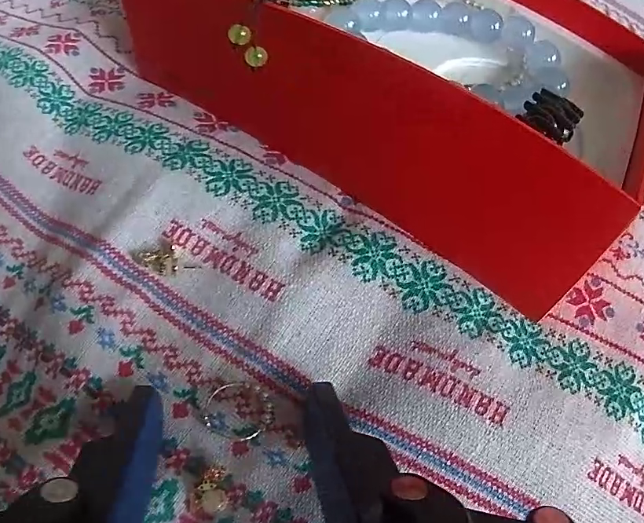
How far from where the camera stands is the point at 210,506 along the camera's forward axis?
0.103 meters

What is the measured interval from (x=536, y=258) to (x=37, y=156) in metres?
0.167

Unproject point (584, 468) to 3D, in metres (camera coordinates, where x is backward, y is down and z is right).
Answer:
(-0.110, 0.054, 0.074)

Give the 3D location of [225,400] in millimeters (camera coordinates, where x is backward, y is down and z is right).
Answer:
(-116, 35, -24)

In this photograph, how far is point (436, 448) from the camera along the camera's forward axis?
111mm

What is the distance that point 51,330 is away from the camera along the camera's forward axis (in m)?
0.119

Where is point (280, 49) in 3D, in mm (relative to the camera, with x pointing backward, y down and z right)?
(-124, -58, -10)

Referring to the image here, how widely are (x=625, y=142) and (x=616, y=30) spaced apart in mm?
51

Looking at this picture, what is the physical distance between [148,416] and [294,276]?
2.21 inches

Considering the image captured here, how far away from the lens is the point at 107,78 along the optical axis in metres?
0.179

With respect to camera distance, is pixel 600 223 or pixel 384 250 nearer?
pixel 600 223

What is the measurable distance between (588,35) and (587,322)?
99 millimetres

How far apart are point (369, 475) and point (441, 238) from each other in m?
0.075

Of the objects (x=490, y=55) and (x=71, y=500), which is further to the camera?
(x=490, y=55)

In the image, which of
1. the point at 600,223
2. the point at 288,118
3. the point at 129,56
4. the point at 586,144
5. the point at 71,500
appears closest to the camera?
the point at 71,500

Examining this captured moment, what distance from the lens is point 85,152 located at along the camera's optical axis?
154 millimetres

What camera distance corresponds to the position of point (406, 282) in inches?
5.35

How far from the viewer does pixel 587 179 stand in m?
0.092

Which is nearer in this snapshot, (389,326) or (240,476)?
(240,476)

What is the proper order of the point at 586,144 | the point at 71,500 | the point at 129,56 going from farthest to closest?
the point at 129,56, the point at 586,144, the point at 71,500

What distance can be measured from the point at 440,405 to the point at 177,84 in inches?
5.66

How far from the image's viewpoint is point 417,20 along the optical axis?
14.5 cm

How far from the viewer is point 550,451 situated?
11.2 cm
